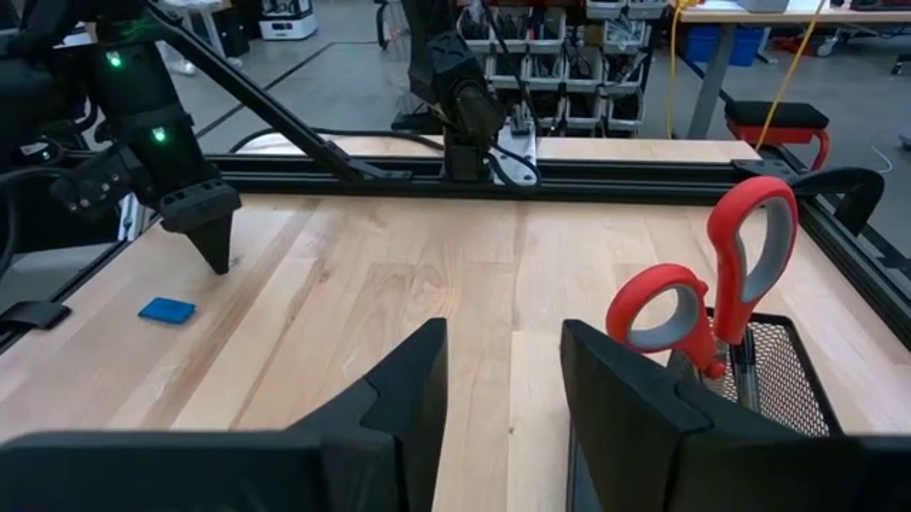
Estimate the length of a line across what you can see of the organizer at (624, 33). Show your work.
Real size ≈ 17.1 cm
Opposite edges: (604, 36), (646, 36)
Size in the image = 646 - 604 = 42 px
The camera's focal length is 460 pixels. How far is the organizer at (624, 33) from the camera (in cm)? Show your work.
Depth = focal length * real size / size in the image = 460 * 17.1 / 42 = 187.3 cm
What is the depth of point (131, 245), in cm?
49.5
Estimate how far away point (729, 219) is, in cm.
15.2
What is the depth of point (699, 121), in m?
2.27
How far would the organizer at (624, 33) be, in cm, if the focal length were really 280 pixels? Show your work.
Depth = focal length * real size / size in the image = 280 * 17.1 / 42 = 114.0 cm
